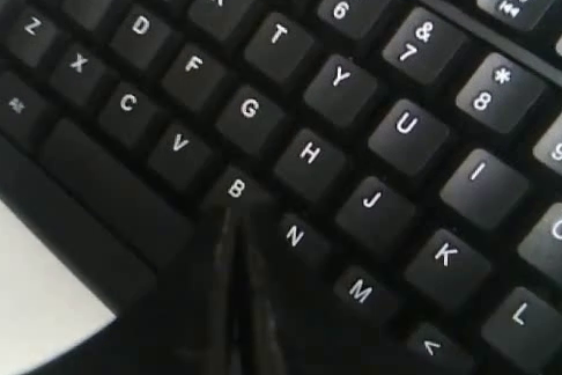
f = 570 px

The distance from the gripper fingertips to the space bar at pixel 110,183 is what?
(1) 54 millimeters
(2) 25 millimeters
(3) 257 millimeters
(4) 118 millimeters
(1) 54 millimeters

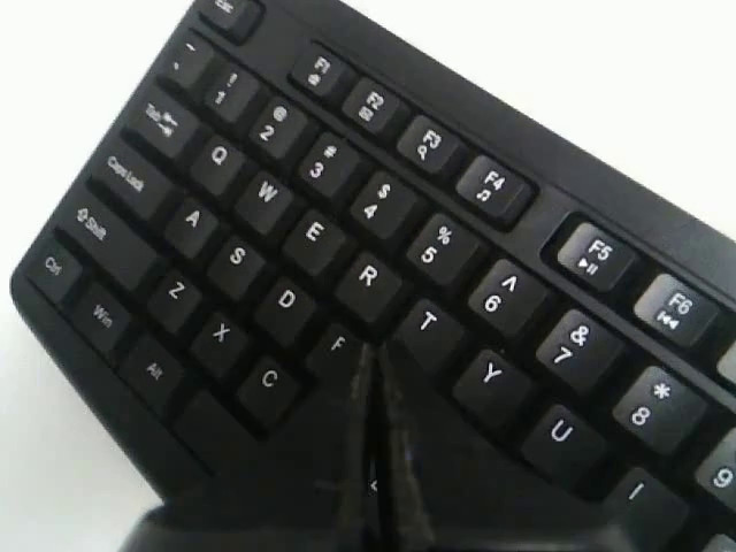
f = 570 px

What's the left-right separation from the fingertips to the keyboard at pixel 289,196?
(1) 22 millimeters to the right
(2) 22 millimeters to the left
(2) 22 millimeters to the left

